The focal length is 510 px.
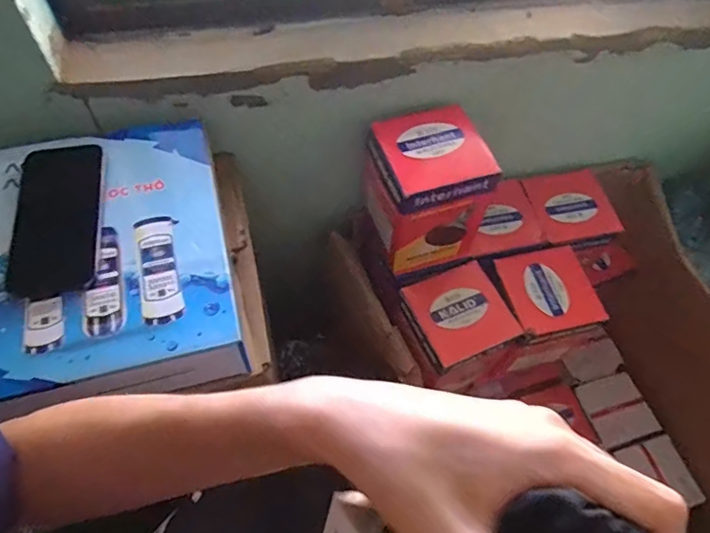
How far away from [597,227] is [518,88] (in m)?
0.244

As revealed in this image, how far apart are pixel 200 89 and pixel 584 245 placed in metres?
0.571

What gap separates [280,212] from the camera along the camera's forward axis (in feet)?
2.364

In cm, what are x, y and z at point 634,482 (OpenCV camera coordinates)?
(9.8, 7.6, 18.1)

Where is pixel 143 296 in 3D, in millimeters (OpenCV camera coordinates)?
(-185, 26, 447)

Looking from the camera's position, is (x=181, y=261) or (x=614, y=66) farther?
(x=614, y=66)

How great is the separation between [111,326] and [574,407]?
83.5 cm

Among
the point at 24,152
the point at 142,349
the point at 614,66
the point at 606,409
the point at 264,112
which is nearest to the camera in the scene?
the point at 142,349

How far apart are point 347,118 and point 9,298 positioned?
0.406 metres

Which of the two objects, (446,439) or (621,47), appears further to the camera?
(621,47)

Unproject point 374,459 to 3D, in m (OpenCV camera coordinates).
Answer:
(0.007, 0.073, 0.193)

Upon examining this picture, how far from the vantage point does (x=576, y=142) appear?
776 millimetres

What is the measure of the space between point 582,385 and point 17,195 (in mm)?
941

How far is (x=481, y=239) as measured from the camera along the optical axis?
73.0cm

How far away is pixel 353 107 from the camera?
0.621 metres

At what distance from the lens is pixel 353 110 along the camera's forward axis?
2.053 feet

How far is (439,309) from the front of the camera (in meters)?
0.672

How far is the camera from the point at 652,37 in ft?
2.124

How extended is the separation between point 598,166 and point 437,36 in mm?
388

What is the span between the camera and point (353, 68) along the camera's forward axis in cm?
58.3

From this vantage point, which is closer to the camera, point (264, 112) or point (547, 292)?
point (264, 112)

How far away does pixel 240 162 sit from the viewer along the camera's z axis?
65.9cm

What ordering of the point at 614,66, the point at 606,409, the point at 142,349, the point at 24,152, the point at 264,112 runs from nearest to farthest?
the point at 142,349, the point at 24,152, the point at 264,112, the point at 614,66, the point at 606,409
